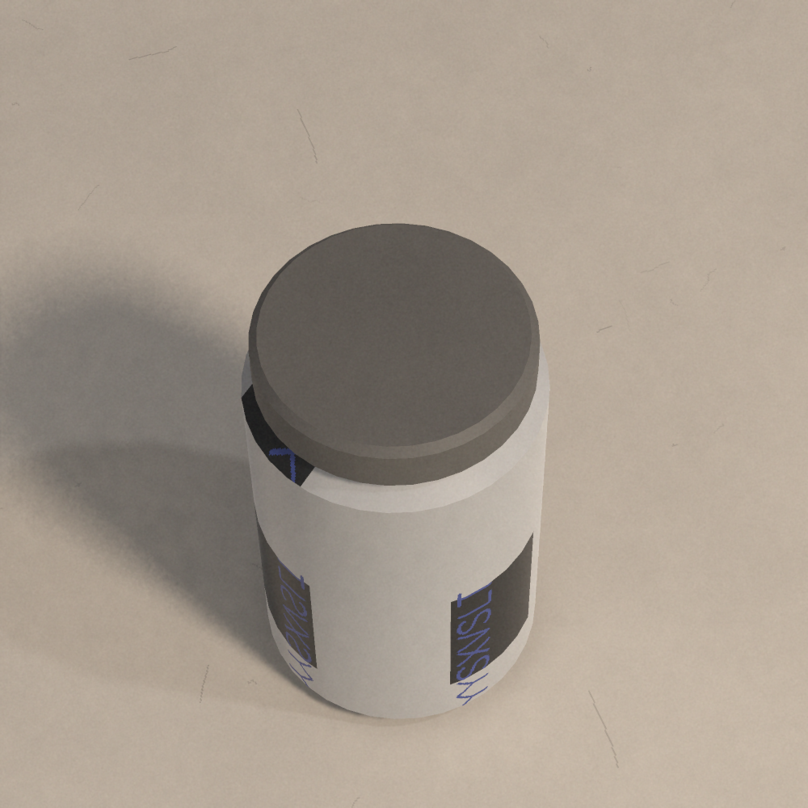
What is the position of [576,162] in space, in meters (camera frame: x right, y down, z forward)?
(0.054, -0.076, 0.733)

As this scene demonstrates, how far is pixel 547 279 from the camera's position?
707 millimetres

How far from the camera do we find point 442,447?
520mm

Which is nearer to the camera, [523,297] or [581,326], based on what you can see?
[523,297]

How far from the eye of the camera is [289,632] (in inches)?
23.89

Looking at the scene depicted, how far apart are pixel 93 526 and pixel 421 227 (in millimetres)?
160

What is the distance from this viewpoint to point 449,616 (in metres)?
0.577

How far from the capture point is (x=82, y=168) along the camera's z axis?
0.734 m

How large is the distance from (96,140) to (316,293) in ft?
0.723

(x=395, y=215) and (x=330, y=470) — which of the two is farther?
(x=395, y=215)

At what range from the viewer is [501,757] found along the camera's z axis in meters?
0.617

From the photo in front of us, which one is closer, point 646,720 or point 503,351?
point 503,351

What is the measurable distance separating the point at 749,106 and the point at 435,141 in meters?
0.102

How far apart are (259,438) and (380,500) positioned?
0.034m

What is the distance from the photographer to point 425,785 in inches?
24.12

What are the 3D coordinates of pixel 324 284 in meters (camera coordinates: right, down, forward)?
(-0.019, -0.028, 0.544)

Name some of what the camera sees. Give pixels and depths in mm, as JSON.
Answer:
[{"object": "jar", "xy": [397, 466], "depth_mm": 522}]

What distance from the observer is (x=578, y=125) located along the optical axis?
2.434ft
